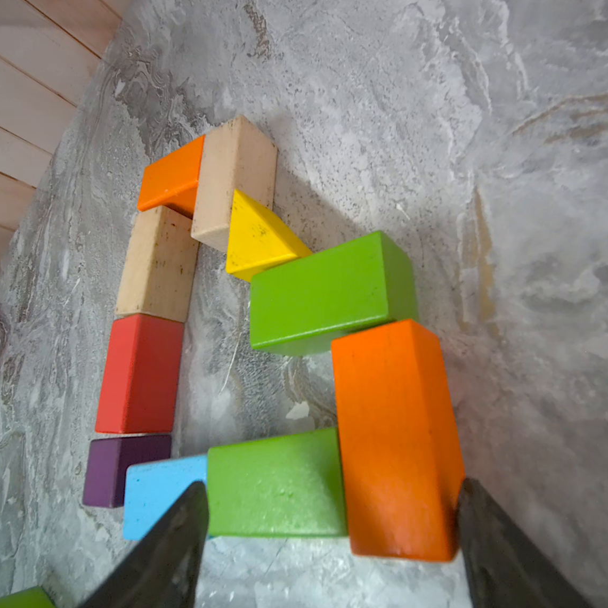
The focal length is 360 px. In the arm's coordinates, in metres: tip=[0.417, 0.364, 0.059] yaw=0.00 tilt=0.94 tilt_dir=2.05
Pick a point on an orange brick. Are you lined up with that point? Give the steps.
Orange brick: pixel (397, 435)
Spot straight below the gripper: (357, 495)
Error right in the image ≈ 0.014 m
Error up in the image ≈ 0.016 m
Image right, in the arm's axes = (cos(yaw), sin(yaw)) = (cos(0.00), sin(0.00)) = (1.000, 0.000)
Image up, in the arm's axes = (-sin(yaw), cos(yaw)) = (0.000, 1.000)
Move = error right × image right + error up × image up = 0.014 × (1.000, 0.000) + 0.016 × (0.000, 1.000) = (0.014, 0.016) m
Goal = tip + move = (0.417, 0.364) + (0.014, 0.016) = (0.431, 0.380) m
Distance to move = √(0.014² + 0.016²) = 0.021 m
Lined up (within 0.02 m)? 0.021 ≥ 0.02, so no
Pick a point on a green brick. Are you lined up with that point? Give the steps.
Green brick: pixel (326, 292)
Spot straight below the gripper: (357, 495)
Error right in the image ≈ -0.010 m
Error up in the image ≈ 0.060 m
Image right, in the arm's axes = (cos(yaw), sin(yaw)) = (cos(0.00), sin(0.00)) = (1.000, 0.000)
Image up, in the arm's axes = (-sin(yaw), cos(yaw)) = (0.000, 1.000)
Move = error right × image right + error up × image up = -0.010 × (1.000, 0.000) + 0.060 × (0.000, 1.000) = (-0.010, 0.060) m
Goal = tip + move = (0.417, 0.364) + (-0.010, 0.060) = (0.407, 0.424) m
Distance to move = √((-0.010)² + 0.060²) = 0.061 m
Lined up (within 0.02 m)? 0.061 ≥ 0.02, so no
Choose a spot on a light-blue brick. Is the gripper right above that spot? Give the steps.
Light-blue brick: pixel (159, 493)
Spot straight below the gripper: (357, 495)
Error right in the image ≈ -0.096 m
Error up in the image ≈ -0.007 m
Image right, in the arm's axes = (cos(yaw), sin(yaw)) = (cos(0.00), sin(0.00)) = (1.000, 0.000)
Image up, in the arm's axes = (-sin(yaw), cos(yaw)) = (0.000, 1.000)
Move = error right × image right + error up × image up = -0.096 × (1.000, 0.000) + (-0.007) × (0.000, 1.000) = (-0.096, -0.007) m
Goal = tip + move = (0.417, 0.364) + (-0.096, -0.007) = (0.321, 0.357) m
Distance to move = √((-0.096)² + (-0.007)²) = 0.096 m
Lined up (within 0.02 m)? 0.096 ≥ 0.02, so no
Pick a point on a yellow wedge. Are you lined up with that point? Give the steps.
Yellow wedge: pixel (258, 240)
Spot straight below the gripper: (357, 495)
Error right in the image ≈ -0.045 m
Error up in the image ≈ 0.089 m
Image right, in the arm's axes = (cos(yaw), sin(yaw)) = (cos(0.00), sin(0.00)) = (1.000, 0.000)
Image up, in the arm's axes = (-sin(yaw), cos(yaw)) = (0.000, 1.000)
Move = error right × image right + error up × image up = -0.045 × (1.000, 0.000) + 0.089 × (0.000, 1.000) = (-0.045, 0.089) m
Goal = tip + move = (0.417, 0.364) + (-0.045, 0.089) = (0.372, 0.453) m
Distance to move = √((-0.045)² + 0.089²) = 0.100 m
Lined up (within 0.02 m)? 0.100 ≥ 0.02, so no
